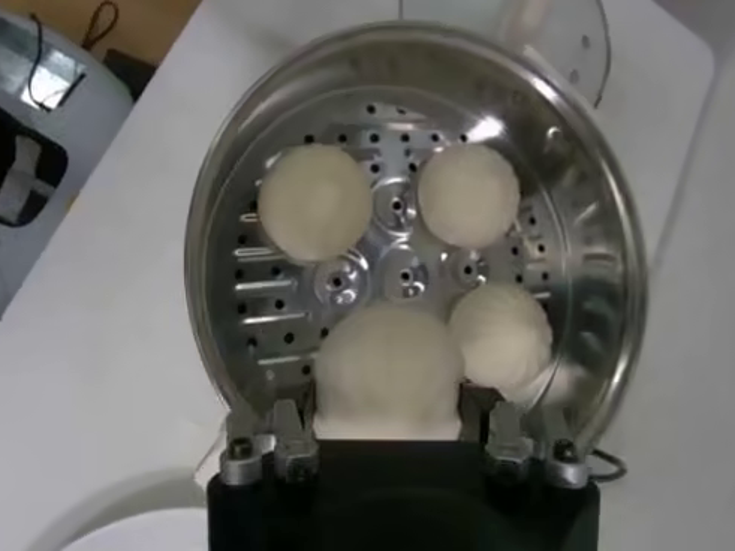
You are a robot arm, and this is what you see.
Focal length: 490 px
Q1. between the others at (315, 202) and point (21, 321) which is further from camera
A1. point (21, 321)

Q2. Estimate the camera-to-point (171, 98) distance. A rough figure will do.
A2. approximately 471 mm

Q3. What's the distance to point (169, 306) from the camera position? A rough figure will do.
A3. approximately 447 mm

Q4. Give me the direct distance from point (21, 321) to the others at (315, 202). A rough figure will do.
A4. approximately 294 mm

